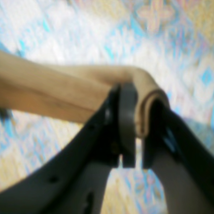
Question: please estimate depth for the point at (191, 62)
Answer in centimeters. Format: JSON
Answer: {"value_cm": 36.8}

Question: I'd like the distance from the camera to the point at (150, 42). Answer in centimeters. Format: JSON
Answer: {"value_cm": 41.2}

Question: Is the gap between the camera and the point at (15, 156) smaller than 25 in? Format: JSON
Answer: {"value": true}

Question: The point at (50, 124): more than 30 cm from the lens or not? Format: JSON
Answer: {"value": true}

